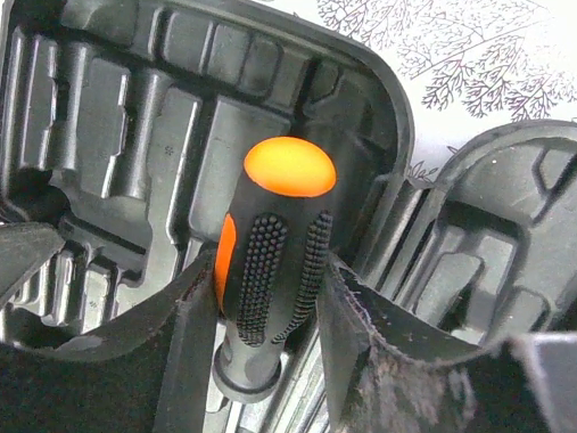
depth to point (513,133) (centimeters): 13.7
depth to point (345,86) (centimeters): 13.8
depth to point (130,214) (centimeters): 18.0
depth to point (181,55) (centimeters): 14.7
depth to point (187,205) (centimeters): 16.2
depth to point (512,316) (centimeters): 15.7
